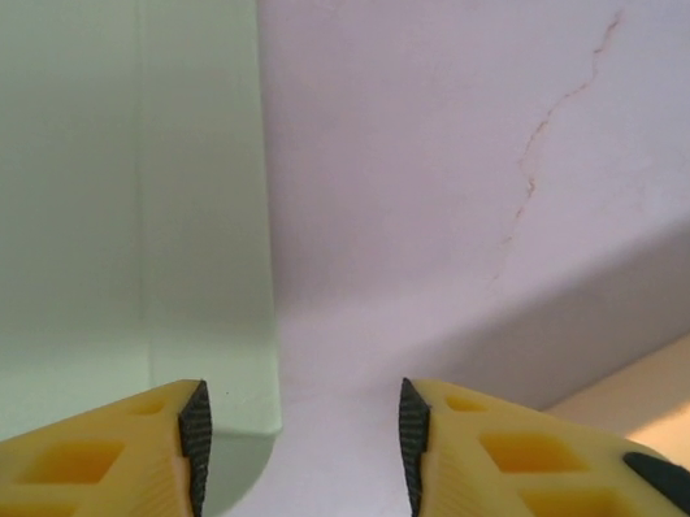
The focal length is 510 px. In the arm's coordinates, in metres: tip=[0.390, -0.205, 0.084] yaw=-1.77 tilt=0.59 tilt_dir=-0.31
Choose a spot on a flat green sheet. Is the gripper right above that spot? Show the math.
Flat green sheet: at (37, 164)
Spot straight below the gripper: (291, 357)
Offset right in the image ≈ -0.079 m
Offset up in the image ≈ 0.061 m
Image right, in the arm's axes = (cos(yaw), sin(yaw)) = (cos(-1.77), sin(-1.77)) = (-0.198, -0.980)
Image up, in the arm's axes = (-sin(yaw), cos(yaw)) = (0.980, -0.198)
Move = offset right × image right + offset up × image up = -0.079 × (-0.198, -0.980) + 0.061 × (0.980, -0.198) = (0.075, 0.065) m
Goal = tip + move = (0.390, -0.205) + (0.075, 0.065) = (0.465, -0.140) m
Distance to move = √(0.075² + 0.065²) = 0.099 m
Lined up (within 0.02 m)? 0.099 ≥ 0.02, so no
